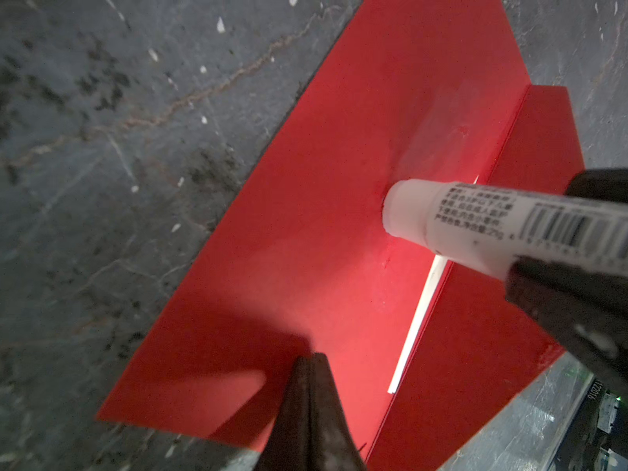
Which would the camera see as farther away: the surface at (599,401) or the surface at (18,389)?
surface at (599,401)
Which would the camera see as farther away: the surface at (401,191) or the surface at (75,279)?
surface at (401,191)
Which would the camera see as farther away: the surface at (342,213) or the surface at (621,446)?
surface at (621,446)
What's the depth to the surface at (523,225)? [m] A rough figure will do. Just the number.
0.07
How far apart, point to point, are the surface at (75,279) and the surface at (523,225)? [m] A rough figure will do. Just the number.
0.11
